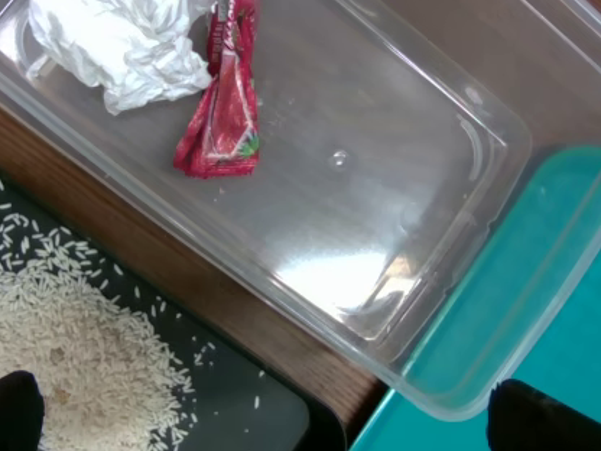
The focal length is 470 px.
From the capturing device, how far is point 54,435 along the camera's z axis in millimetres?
248

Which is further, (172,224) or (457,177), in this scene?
(457,177)

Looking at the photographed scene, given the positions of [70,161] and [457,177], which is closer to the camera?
[70,161]

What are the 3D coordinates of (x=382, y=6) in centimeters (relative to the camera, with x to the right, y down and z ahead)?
(5.0, -13.7, 29.8)

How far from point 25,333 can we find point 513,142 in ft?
1.05

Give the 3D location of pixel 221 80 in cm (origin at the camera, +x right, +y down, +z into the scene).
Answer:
(-4.1, -7.5, 24.3)

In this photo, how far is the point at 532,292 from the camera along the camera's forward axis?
0.23 meters

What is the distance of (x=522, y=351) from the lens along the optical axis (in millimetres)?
202

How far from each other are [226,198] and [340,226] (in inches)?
2.84

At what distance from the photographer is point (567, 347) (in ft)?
1.05

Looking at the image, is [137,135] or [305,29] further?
[305,29]

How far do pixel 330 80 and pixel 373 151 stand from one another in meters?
0.05

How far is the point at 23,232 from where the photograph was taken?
25.3 cm

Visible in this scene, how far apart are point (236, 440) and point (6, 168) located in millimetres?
206

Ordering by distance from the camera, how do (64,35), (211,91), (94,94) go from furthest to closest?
(94,94), (211,91), (64,35)

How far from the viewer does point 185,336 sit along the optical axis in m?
0.27

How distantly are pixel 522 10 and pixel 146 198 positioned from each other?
0.716 ft

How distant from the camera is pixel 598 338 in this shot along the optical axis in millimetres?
324

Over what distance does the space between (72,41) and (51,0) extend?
0.02m

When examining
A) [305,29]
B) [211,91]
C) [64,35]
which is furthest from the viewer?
[305,29]

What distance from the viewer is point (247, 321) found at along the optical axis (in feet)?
0.92

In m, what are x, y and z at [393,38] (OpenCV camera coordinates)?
(0.059, -0.119, 0.305)

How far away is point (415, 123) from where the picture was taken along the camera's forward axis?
0.31m
